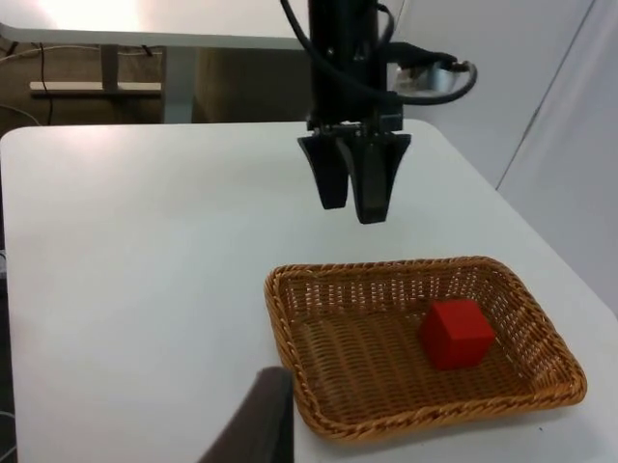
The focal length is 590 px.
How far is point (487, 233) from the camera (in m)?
0.838
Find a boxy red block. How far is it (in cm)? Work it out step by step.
Position in the image: (456, 333)
Endpoints: (420, 338), (492, 329)
Span in pixels = √((492 - 420)² + (338 - 329)²) = 73 px
Real span ≈ 7.4 cm
Depth = focal length · real span / span in pixels = 590 · 7.4 / 73 = 59.8 cm
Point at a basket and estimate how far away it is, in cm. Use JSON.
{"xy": [346, 320], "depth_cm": 63.3}
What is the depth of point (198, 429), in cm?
51.7
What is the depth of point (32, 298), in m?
0.583
